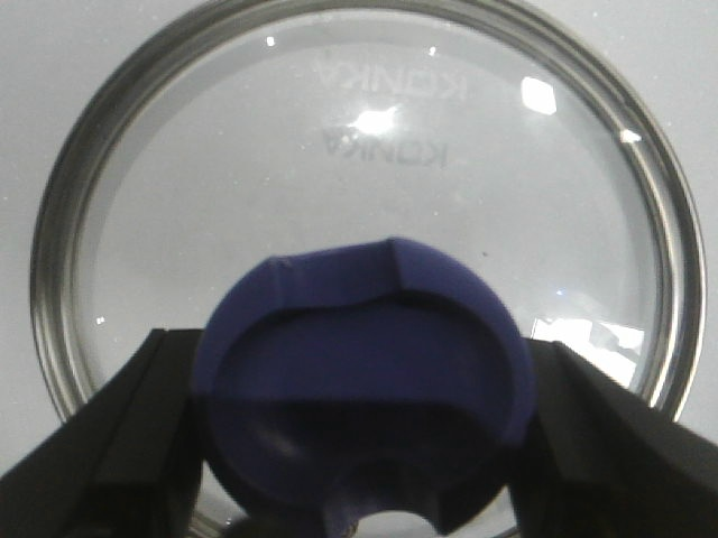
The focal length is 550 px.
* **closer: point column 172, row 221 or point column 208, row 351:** point column 208, row 351
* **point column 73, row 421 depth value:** 8.3 centimetres
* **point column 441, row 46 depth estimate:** 14.0 centimetres
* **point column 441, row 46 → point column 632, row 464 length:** 10.3 centimetres
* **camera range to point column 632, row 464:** 8.0 centimetres
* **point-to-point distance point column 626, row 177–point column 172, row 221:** 11.9 centimetres
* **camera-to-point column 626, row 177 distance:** 14.3 centimetres
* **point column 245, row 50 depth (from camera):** 13.9 centimetres
